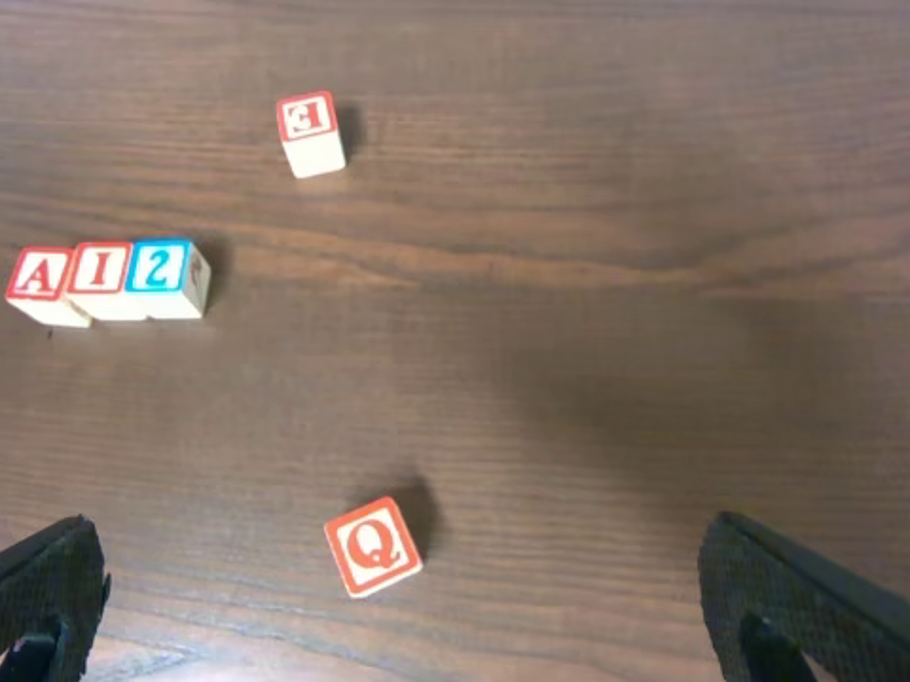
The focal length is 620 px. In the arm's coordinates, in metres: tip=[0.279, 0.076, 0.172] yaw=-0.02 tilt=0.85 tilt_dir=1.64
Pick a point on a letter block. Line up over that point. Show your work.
Letter block: pixel (42, 273)
Going straight down, the gripper lands at: (435, 595)
Offset right in the image ≈ -0.190 m
Offset up in the image ≈ 0.146 m
Image right, in the arm's axes = (cos(yaw), sin(yaw)) = (cos(-0.02), sin(-0.02)) = (1.000, -0.020)
Image up, in the arm's axes = (-sin(yaw), cos(yaw)) = (0.020, 1.000)
Move = offset right × image right + offset up × image up = -0.190 × (1.000, -0.020) + 0.146 × (0.020, 1.000) = (-0.187, 0.150) m
New position = tip + move = (0.279, 0.076) + (-0.187, 0.150) = (0.092, 0.226) m
Distance to move = √((-0.187)² + 0.150²) = 0.240 m
Lined up before the move (within 0.02 m)? 0.240 ≥ 0.02, so no
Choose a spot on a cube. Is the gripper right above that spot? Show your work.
Cube: pixel (308, 120)
Going straight down, the gripper lands at: (435, 595)
Offset right in the image ≈ -0.061 m
Offset up in the image ≈ 0.232 m
Image right, in the arm's axes = (cos(yaw), sin(yaw)) = (cos(-0.02), sin(-0.02)) = (1.000, -0.020)
Image up, in the arm's axes = (-sin(yaw), cos(yaw)) = (0.020, 1.000)
Move = offset right × image right + offset up × image up = -0.061 × (1.000, -0.020) + 0.232 × (0.020, 1.000) = (-0.056, 0.233) m
New position = tip + move = (0.279, 0.076) + (-0.056, 0.233) = (0.223, 0.309) m
Distance to move = √((-0.056)² + 0.233²) = 0.240 m
Lined up (within 0.02 m)? 0.240 ≥ 0.02, so no
